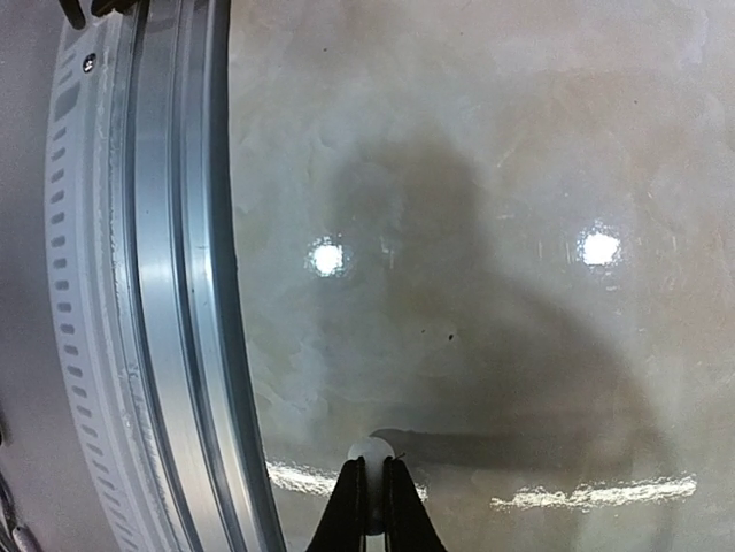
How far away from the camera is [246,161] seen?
4.38 inches

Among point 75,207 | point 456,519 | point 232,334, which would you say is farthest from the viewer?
point 75,207

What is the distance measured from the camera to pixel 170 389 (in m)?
0.132

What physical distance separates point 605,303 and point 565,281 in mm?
12

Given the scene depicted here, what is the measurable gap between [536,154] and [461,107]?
2.2cm

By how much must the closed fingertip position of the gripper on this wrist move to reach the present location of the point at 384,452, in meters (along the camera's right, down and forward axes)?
(0.003, -0.004, 0.006)

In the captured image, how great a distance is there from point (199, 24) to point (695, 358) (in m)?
0.189

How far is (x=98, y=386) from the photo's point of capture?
150mm

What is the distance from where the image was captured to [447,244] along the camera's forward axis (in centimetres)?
9.4

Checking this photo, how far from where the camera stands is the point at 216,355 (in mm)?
122

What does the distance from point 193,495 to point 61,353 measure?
10.8 centimetres

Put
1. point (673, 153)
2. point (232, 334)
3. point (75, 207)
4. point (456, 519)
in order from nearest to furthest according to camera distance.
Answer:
point (673, 153), point (456, 519), point (232, 334), point (75, 207)

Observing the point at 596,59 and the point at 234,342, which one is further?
the point at 234,342

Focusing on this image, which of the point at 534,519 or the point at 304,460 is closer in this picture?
the point at 534,519

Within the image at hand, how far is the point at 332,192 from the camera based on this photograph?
0.103 meters

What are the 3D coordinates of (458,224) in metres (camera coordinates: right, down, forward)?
(0.022, -0.012, 0.092)

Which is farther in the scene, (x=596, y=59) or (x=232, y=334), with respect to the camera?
(x=232, y=334)

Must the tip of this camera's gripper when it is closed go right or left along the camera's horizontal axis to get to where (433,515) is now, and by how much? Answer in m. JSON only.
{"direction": "right", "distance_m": 0.018}

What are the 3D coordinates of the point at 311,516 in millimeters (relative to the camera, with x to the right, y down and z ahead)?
(-20, 83, 116)

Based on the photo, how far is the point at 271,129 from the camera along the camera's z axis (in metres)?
0.107

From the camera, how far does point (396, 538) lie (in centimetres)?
6.0

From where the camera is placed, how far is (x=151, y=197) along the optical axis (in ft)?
0.417

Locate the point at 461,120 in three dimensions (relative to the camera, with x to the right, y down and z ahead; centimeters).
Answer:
(2.3, -3.8, 8.9)

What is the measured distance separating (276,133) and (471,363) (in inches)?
3.27

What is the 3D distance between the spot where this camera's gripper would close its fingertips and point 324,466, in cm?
2.5

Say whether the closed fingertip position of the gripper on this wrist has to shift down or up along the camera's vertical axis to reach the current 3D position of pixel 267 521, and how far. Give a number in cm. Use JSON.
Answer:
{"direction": "down", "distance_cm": 4.0}

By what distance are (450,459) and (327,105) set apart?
103 mm
